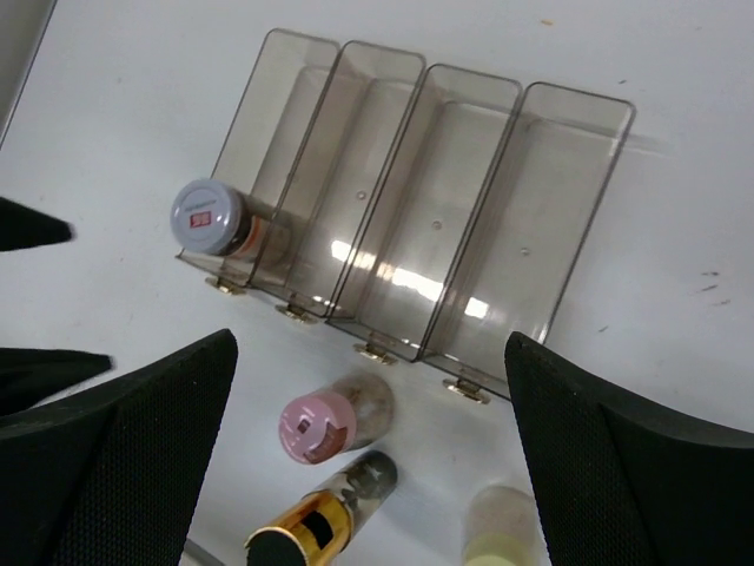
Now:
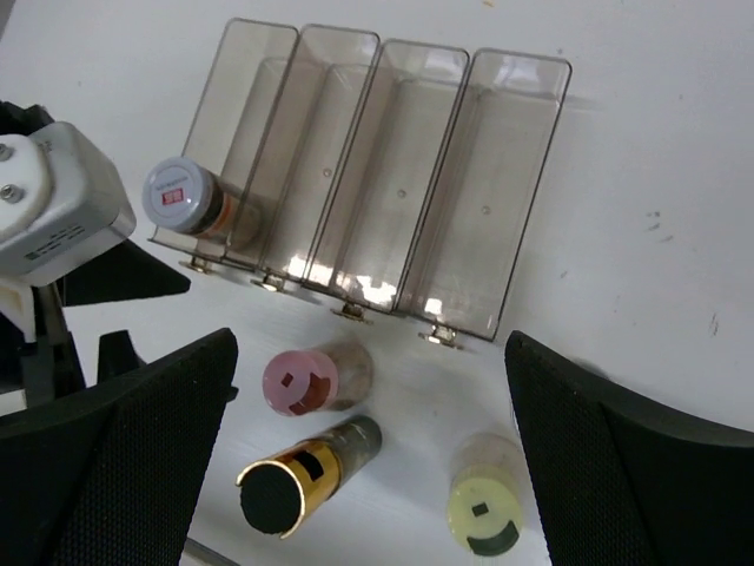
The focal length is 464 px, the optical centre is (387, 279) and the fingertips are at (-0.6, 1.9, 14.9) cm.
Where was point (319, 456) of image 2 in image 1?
[329, 515]
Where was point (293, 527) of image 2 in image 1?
out of view
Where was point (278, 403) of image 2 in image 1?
[293, 448]
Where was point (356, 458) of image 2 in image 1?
[369, 503]
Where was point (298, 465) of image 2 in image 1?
[306, 532]
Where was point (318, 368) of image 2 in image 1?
[336, 417]
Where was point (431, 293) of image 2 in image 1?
[460, 336]
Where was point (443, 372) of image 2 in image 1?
[465, 416]
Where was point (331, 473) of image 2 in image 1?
[341, 534]
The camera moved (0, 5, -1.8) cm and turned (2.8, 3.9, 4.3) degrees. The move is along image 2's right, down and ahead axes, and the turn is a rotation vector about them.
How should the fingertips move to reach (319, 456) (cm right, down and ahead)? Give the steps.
Match in image 1: (329, 515)
Lens distortion: small
Without the rotation = (329, 515) rotated by (-2.8, -3.9, -4.3) degrees = (314, 552)
Disparity in y = 552 - 456 = 96 px
Pixels from centre = 552 - 279 = 273 px
Depth = (focal length · move down - pixels from centre · move ahead) / disparity = (464 · 5 - 273 · (-1.8)) / 96 = (2320 - (-491.4)) / 96 = 2811.4 / 96 = 29.3 cm
Right of the camera = (x - centre x) · depth / focal length = (319 - 387) · 29.3 / 464 = -4.3 cm
Down from the camera = (y - centre y) · depth / focal length = (456 - 279) · 29.3 / 464 = 11.2 cm
Offset = (right, down, depth) - fingertips = (-4.3, 11.2, 29.3) - (-0.6, 1.9, 14.9) = (-3.7, 9.3, 14.4) cm
Between the fingers? no
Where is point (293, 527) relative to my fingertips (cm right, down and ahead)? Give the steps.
Match in image 1: out of view, so can't triangulate
Depth ≈ 24.4 cm
Right of the camera ≈ -5.0 cm
Down from the camera ≈ 13.2 cm
Offset = (right, down, depth) - fingertips = (-5.0, 13.2, 24.4) - (-0.6, 1.9, 14.9) = (-4.4, 11.3, 9.5) cm
Between the fingers? no
